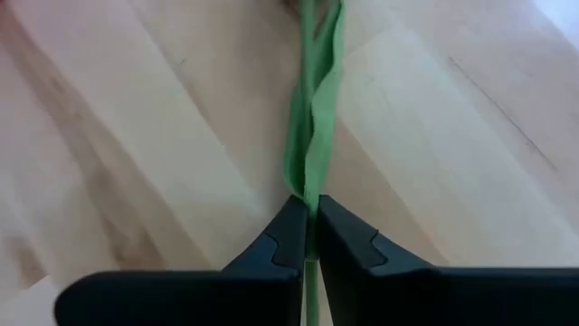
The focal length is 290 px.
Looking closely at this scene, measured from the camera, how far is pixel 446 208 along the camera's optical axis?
0.368ft

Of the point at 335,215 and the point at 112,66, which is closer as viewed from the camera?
the point at 335,215

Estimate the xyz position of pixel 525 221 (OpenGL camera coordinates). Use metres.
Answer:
(0.090, -0.023, -0.110)

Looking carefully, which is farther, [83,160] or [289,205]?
[83,160]

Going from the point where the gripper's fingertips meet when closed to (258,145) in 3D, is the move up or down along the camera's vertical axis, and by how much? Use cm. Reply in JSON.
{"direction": "up", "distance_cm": 2.4}

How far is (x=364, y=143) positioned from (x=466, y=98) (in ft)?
0.146

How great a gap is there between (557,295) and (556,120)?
0.363ft

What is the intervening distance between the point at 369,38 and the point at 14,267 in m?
0.175

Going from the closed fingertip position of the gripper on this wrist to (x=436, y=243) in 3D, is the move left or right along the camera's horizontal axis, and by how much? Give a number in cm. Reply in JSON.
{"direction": "right", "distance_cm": 4.6}

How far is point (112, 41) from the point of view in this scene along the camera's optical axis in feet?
0.422

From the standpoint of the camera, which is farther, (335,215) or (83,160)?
(83,160)

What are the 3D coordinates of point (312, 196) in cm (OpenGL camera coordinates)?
(0.9, -1.3, -10.5)

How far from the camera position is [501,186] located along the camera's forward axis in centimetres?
11.2

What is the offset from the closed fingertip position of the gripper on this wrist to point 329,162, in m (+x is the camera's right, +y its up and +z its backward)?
(0.006, 0.018, -0.008)

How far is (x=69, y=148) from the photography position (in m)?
0.125

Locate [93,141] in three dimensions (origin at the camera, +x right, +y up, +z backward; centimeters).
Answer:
(-8.3, 0.8, -12.5)

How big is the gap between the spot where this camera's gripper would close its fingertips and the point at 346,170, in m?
0.020

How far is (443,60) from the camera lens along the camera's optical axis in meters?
0.118

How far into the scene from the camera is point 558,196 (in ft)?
0.360

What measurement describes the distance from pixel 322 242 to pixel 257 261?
3.6 centimetres

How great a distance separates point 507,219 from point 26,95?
8.13 inches

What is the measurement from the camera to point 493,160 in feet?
0.370

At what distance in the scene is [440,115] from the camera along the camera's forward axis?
0.116 m

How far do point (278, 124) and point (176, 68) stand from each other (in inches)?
1.98

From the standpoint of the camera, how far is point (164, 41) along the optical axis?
0.127 meters
